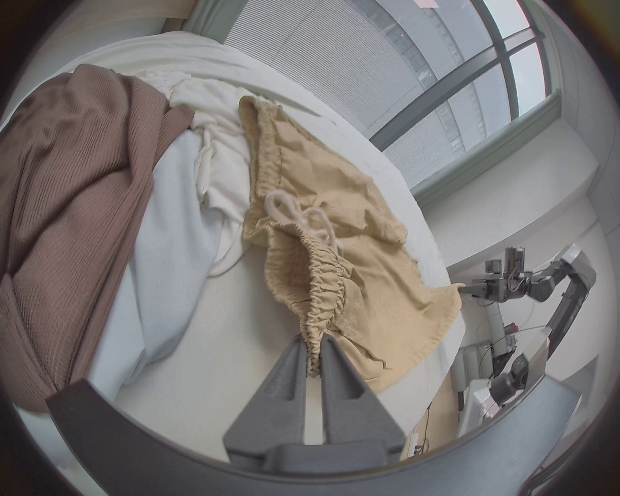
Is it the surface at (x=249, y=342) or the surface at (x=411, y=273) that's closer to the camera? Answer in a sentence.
In the depth comparison of the surface at (x=249, y=342) and the surface at (x=411, y=273), the closer one is the surface at (x=249, y=342).

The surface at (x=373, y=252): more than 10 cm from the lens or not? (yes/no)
Yes.

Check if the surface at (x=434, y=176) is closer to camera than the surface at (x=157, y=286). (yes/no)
No.

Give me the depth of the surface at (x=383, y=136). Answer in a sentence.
The range from the camera to the surface at (x=383, y=136) is 117 cm.

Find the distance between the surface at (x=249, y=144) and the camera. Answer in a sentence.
The picture puts the surface at (x=249, y=144) at a depth of 16 cm.

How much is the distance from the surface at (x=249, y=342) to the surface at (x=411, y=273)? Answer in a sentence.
In the real scene, the surface at (x=249, y=342) and the surface at (x=411, y=273) are separated by 37 cm, point to point.

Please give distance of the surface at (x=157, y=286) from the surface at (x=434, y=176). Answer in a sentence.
The distance separating the surface at (x=157, y=286) and the surface at (x=434, y=176) is roughly 207 cm.

